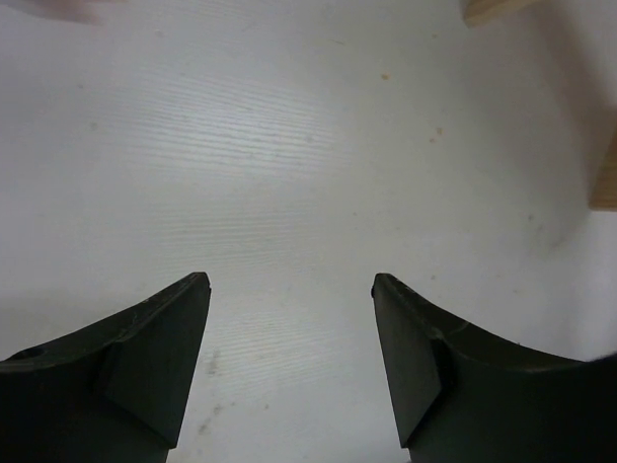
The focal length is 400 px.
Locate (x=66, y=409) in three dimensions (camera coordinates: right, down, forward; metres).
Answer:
(-0.037, 0.027, 0.060)

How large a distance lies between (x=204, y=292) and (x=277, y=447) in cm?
25.6

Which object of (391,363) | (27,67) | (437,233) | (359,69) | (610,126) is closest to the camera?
(391,363)

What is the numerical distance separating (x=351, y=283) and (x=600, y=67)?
1.776 ft

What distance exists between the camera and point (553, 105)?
1.723 ft

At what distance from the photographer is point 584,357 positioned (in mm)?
646

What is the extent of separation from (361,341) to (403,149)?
0.190 meters

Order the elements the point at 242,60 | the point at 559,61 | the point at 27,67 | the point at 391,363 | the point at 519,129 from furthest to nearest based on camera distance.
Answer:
the point at 559,61, the point at 519,129, the point at 242,60, the point at 27,67, the point at 391,363

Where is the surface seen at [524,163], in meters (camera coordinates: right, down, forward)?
(0.274, -0.086, 0.498)

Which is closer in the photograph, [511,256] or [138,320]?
[138,320]

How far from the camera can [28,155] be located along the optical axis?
22.8 cm

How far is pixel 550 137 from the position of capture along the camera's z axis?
52.7 cm

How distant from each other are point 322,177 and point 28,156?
20.4 centimetres

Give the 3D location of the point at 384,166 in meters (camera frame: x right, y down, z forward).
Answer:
(0.071, -0.061, 0.373)

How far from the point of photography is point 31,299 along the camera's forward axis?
234 mm

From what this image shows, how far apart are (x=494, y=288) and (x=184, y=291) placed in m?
0.460

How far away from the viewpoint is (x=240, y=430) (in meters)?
0.316

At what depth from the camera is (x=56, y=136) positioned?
0.234m

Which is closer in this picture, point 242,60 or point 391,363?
point 391,363

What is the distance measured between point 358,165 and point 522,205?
0.901 feet

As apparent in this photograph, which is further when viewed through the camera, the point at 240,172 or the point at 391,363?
the point at 240,172

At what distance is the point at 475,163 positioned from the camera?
44.5 cm

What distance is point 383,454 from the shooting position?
1.342ft
